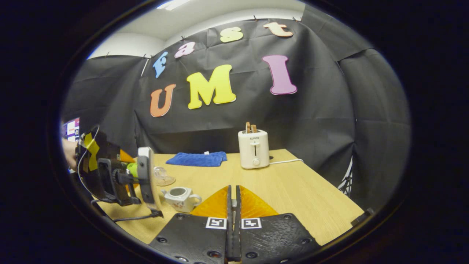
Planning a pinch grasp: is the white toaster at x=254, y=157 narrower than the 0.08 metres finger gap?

Nope.

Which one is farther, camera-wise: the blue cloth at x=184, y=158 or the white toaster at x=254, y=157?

The blue cloth.

